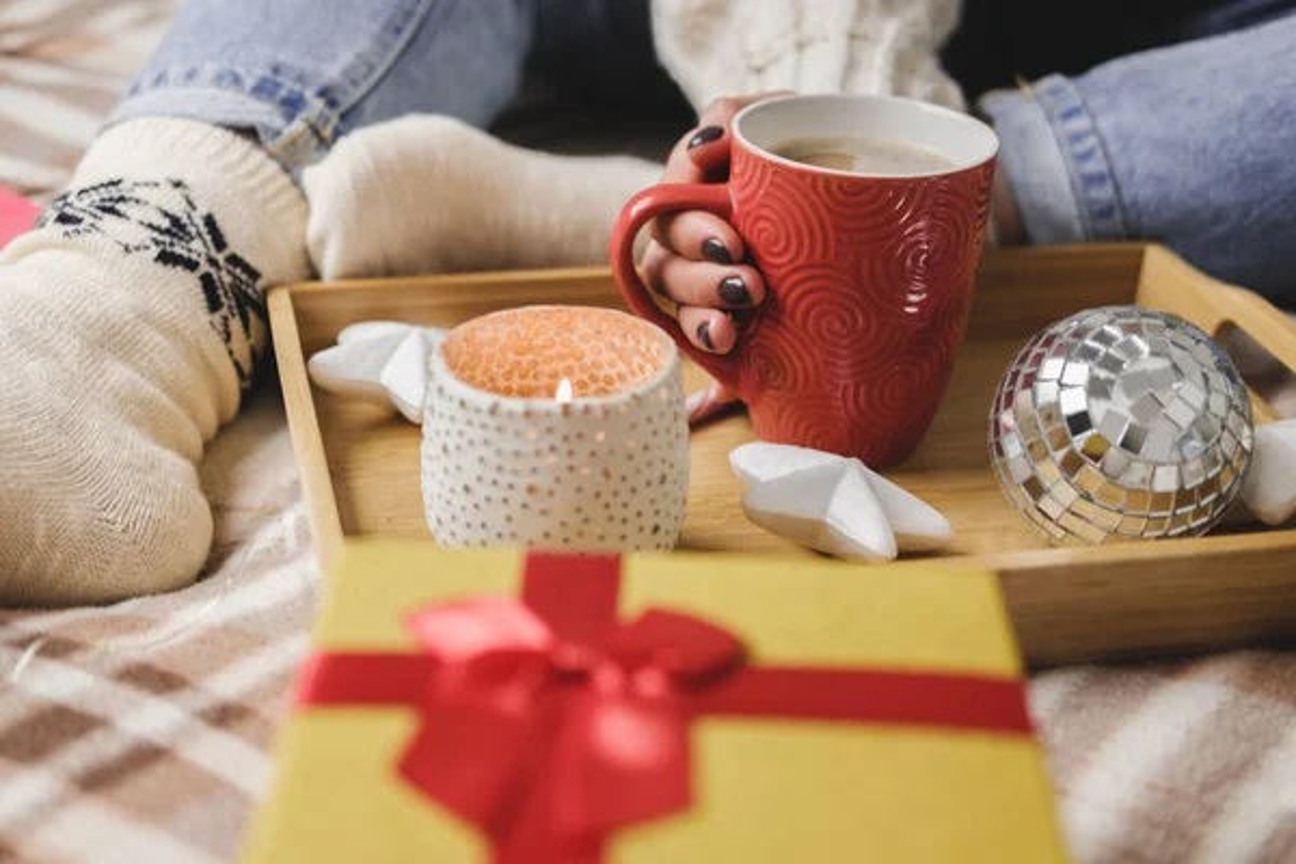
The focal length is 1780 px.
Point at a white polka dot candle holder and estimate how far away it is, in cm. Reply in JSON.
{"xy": [556, 433], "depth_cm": 51.3}
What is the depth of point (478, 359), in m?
0.558
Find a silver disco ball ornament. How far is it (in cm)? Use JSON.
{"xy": [1122, 428], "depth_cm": 56.3}
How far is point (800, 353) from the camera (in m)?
0.615
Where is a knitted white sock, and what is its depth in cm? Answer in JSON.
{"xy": [459, 201], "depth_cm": 75.9}
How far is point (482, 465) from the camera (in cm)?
52.1
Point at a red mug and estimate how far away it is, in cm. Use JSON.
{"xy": [841, 268], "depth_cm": 58.9}
